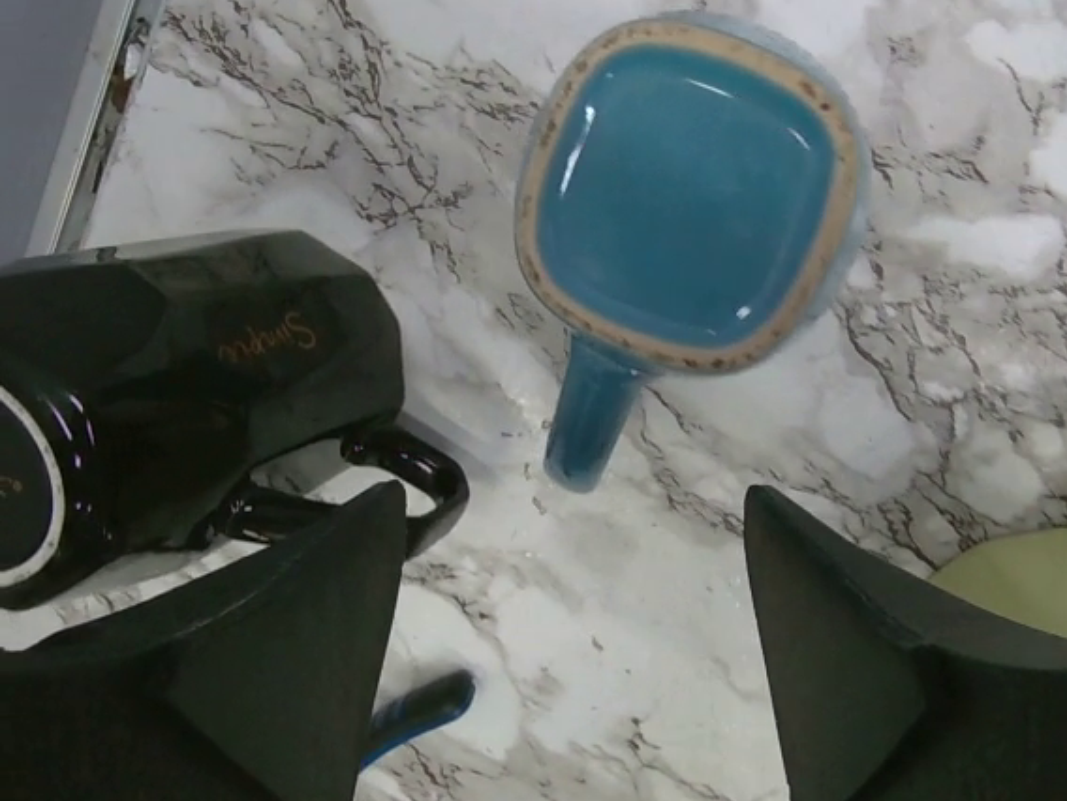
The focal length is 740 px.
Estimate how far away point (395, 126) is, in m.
0.220
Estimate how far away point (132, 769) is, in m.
0.064
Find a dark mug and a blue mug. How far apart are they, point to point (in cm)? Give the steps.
Dark mug: at (170, 365), depth ≈ 15.3 cm
Blue mug: at (695, 181), depth ≈ 11.2 cm
Difference in the image plane ≈ 10.8 cm
Depth difference = 15.3 - 11.2 = 4.1 cm
Total distance = √(difference in the image plane² + depth difference²) = √(10.8² + 4.1²) = 11.6 cm
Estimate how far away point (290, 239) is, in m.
0.220
